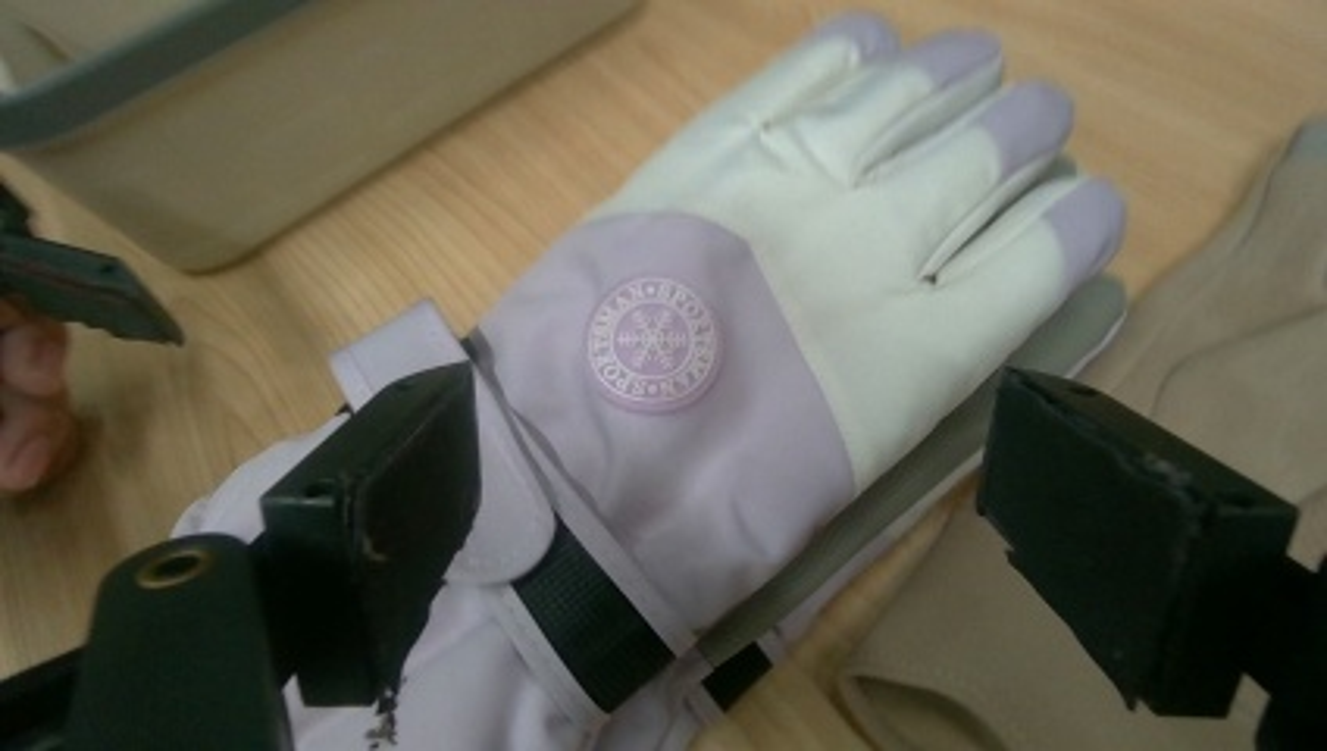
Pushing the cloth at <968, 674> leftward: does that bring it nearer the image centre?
yes
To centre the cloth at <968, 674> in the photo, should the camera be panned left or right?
right
